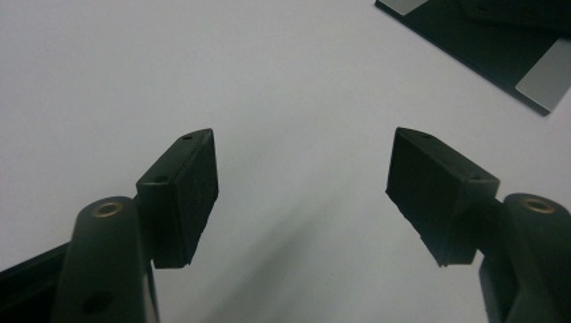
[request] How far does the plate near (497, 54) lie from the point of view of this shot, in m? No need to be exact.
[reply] 0.24 m
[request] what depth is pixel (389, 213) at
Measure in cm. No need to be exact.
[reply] 16 cm
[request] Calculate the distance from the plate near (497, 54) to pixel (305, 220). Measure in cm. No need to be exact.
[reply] 22 cm
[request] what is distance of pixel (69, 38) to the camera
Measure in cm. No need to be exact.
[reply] 20 cm
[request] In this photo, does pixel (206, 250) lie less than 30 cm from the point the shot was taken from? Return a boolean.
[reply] true
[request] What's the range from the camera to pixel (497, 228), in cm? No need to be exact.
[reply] 7 cm
